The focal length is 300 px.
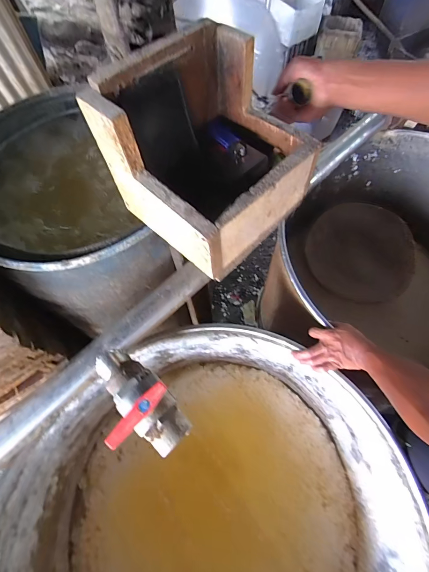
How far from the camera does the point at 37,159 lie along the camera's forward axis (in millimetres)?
779

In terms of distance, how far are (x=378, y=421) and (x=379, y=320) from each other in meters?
0.598

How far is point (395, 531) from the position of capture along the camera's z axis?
64.0 centimetres

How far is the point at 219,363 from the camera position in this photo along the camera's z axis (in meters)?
1.015

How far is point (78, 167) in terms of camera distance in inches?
30.34

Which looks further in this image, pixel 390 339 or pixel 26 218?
pixel 390 339

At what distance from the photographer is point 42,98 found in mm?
791

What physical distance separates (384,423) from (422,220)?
915mm

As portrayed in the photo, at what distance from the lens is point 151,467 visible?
0.905m

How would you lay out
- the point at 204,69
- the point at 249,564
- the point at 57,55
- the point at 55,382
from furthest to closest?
1. the point at 57,55
2. the point at 249,564
3. the point at 55,382
4. the point at 204,69

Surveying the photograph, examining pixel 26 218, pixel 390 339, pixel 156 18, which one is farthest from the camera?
pixel 390 339

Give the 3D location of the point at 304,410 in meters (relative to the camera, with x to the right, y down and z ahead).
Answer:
(0.277, 0.380, 0.933)

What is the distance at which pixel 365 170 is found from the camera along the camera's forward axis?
110.6 centimetres

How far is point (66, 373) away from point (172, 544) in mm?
592

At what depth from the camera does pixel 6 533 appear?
629 millimetres

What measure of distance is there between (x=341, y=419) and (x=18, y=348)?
0.777 metres

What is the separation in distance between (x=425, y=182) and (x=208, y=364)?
3.345ft

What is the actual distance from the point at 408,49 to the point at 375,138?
1701 mm

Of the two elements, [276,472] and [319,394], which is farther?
[276,472]

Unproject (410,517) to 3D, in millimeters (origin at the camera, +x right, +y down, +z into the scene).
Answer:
(378, 443, 587)

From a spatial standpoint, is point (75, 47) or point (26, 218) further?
point (75, 47)

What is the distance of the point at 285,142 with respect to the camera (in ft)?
1.313

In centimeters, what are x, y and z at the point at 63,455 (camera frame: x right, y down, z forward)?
(-37.0, 41.9, 78.4)
